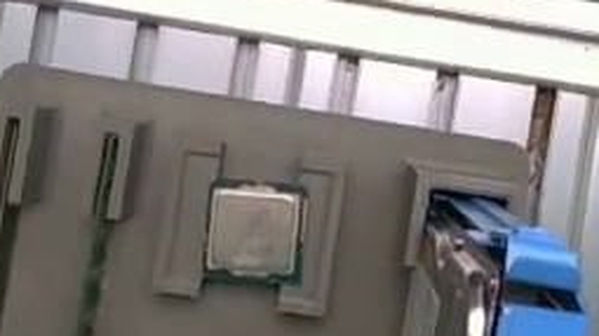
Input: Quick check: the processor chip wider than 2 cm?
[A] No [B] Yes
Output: B
